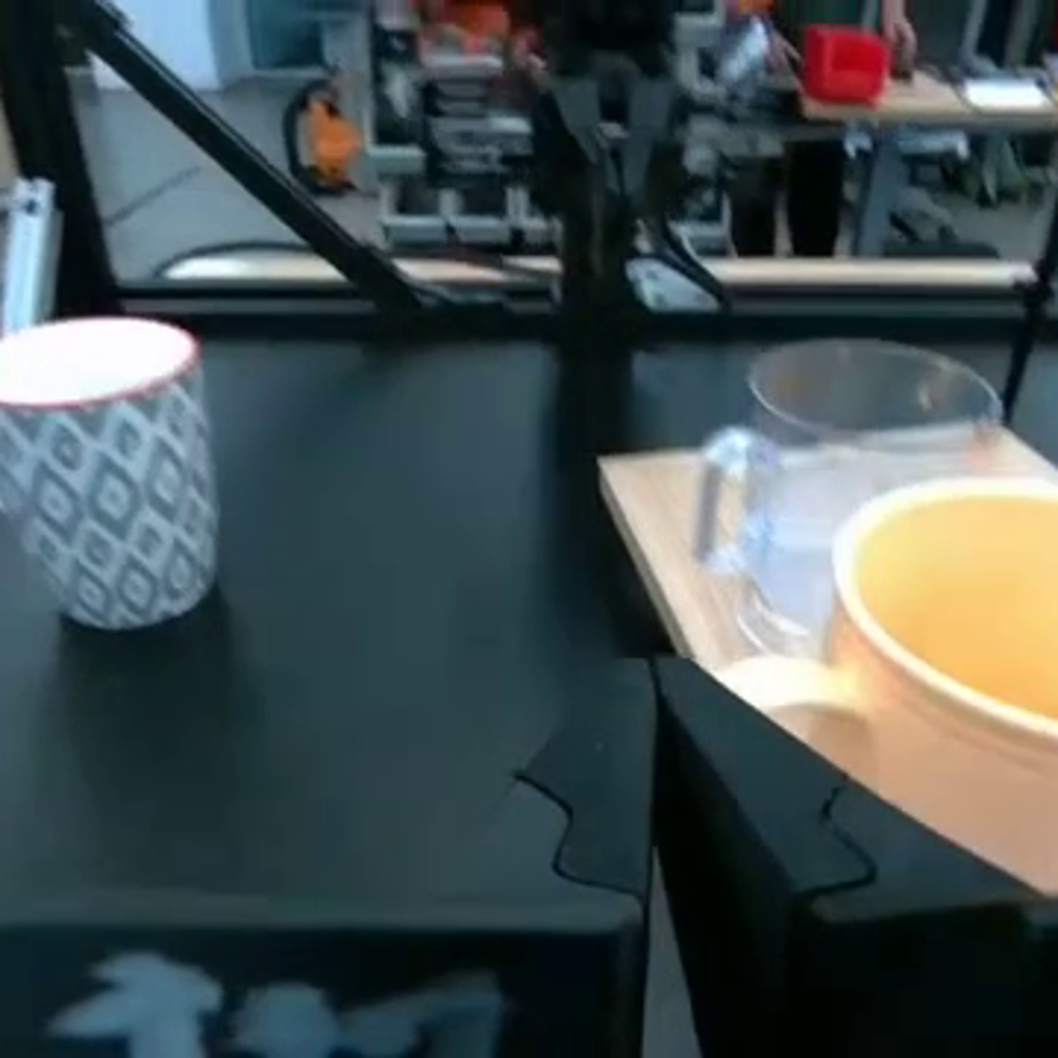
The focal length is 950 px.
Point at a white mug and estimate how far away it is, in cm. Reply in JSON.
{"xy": [86, 474], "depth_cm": 34.0}
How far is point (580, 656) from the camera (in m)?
0.378
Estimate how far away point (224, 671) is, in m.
0.369
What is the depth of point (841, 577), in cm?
18.6
